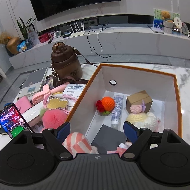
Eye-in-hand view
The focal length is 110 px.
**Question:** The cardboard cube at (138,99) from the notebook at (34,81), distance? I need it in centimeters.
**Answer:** approximately 50.2 cm

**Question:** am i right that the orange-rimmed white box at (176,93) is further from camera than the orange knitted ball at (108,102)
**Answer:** no

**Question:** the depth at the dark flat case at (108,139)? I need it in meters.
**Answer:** approximately 0.238 m

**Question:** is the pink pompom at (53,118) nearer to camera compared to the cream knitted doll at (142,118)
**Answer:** no

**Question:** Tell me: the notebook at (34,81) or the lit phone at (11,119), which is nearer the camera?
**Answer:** the lit phone

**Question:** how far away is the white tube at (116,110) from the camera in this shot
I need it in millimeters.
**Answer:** approximately 305 mm

